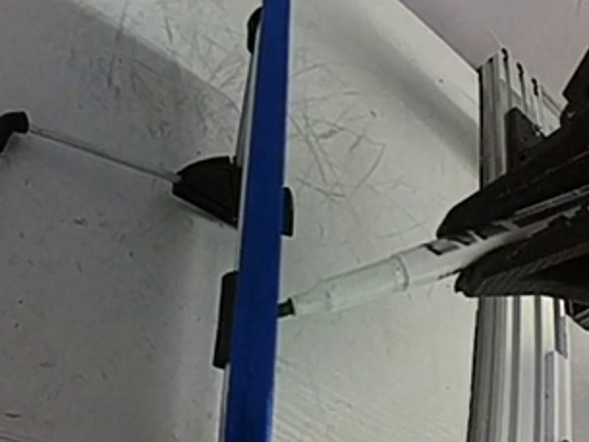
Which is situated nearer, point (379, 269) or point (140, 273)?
point (379, 269)

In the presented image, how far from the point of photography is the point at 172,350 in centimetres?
30.6

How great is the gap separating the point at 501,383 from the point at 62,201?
318mm

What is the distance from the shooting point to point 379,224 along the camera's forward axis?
1.503ft

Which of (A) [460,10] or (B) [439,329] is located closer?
(B) [439,329]

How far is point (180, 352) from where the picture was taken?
0.31 metres

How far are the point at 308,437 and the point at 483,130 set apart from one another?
0.42 m

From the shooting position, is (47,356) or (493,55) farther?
(493,55)

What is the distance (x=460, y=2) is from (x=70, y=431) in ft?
2.06

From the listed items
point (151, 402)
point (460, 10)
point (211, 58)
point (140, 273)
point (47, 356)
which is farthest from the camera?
point (460, 10)

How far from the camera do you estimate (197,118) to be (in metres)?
0.39

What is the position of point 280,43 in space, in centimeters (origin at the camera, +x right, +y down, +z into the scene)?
(-0.2, -3.4, 12.4)

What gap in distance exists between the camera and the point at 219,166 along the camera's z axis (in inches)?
14.18

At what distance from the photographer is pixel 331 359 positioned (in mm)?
368

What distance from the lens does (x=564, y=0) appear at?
2.210ft

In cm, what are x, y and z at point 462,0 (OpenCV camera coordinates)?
(19.3, -24.6, 70.0)

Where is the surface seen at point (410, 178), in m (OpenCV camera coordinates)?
(0.092, -0.033, 0.516)

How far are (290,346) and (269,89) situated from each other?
0.841 ft

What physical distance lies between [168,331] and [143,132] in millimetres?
117

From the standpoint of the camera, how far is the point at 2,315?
0.26 meters

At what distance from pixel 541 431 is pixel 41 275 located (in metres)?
0.36

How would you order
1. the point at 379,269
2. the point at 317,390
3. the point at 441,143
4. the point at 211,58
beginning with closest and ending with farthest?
the point at 379,269 → the point at 317,390 → the point at 211,58 → the point at 441,143

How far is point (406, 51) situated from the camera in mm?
627
